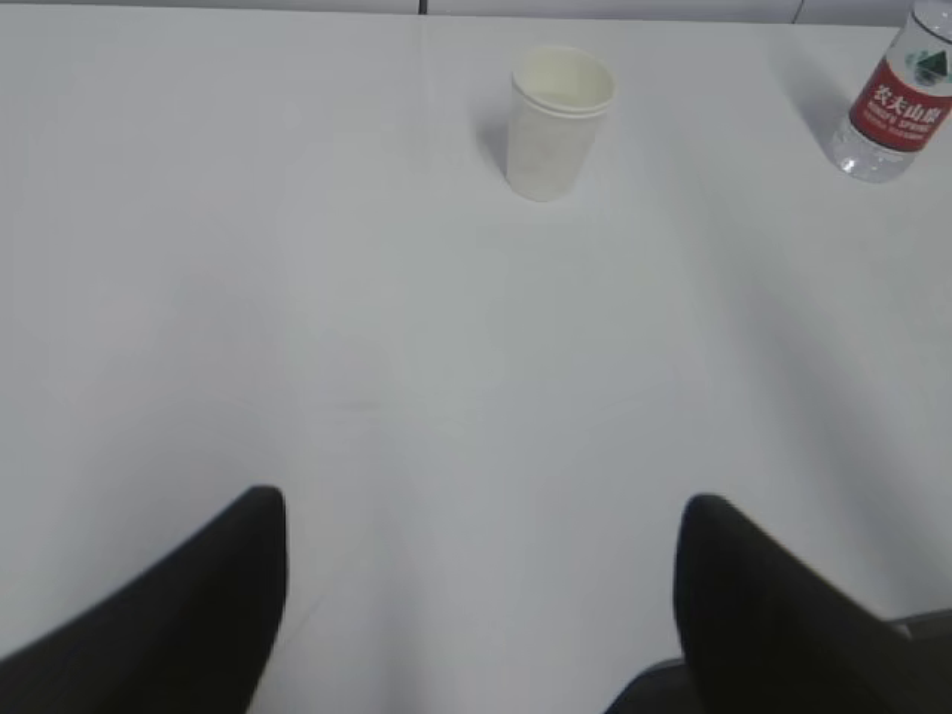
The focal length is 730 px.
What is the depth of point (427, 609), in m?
0.320
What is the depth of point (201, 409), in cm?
37.1
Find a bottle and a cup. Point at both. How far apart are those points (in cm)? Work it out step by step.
Bottle: pixel (903, 103), depth ≈ 51.2 cm
Cup: pixel (563, 89), depth ≈ 47.9 cm
Gap across the image ≈ 24.0 cm
Depth gap = 51.2 - 47.9 = 3.3 cm
Total distance = √(gap across the image² + depth gap²) = √(24.0² + 3.3²) = 24.2 cm
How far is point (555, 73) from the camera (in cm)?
47.7
